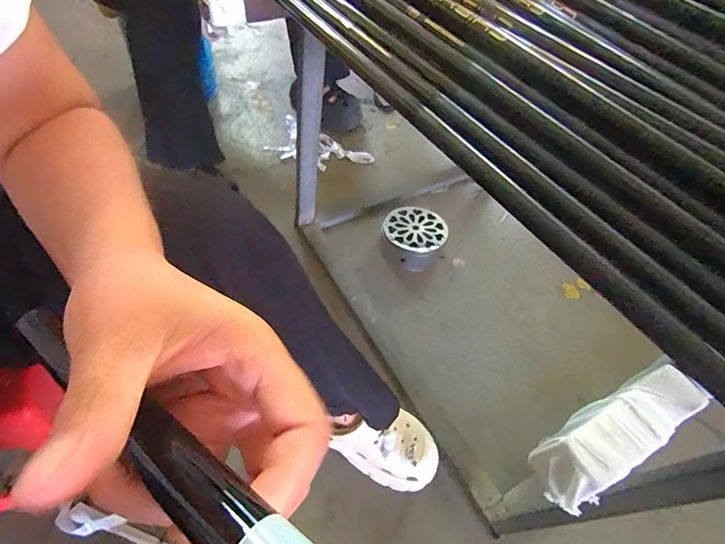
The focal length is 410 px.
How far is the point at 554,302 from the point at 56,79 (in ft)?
2.921

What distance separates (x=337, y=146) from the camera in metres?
1.087

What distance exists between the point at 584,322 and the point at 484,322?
19.0cm

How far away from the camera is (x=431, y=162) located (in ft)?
3.628

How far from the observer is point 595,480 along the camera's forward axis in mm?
180

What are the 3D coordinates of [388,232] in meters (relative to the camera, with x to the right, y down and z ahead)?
(0.052, -0.085, 0.885)

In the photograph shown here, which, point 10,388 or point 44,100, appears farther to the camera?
point 10,388

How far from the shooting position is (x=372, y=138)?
113.9 centimetres

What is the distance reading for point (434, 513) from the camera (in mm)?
628

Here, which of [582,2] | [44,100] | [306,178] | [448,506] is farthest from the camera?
[306,178]

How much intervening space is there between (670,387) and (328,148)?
970 mm

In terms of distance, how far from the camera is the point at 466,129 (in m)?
0.311

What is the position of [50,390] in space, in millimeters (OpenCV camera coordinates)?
(-326, 123, 399)

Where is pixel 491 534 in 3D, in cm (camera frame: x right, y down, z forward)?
(18.6, 38.4, 62.1)

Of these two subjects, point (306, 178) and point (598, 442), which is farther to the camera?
point (306, 178)

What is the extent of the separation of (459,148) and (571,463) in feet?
0.673

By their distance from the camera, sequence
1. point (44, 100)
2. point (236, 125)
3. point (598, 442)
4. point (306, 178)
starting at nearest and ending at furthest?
point (598, 442), point (44, 100), point (306, 178), point (236, 125)

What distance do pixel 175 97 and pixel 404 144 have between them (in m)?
0.595

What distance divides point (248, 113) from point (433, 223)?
2.111ft

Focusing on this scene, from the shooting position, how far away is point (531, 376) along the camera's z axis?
2.632 feet

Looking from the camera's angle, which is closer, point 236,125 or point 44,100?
point 44,100

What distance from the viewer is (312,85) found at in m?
0.688

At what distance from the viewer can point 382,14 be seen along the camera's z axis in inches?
15.47
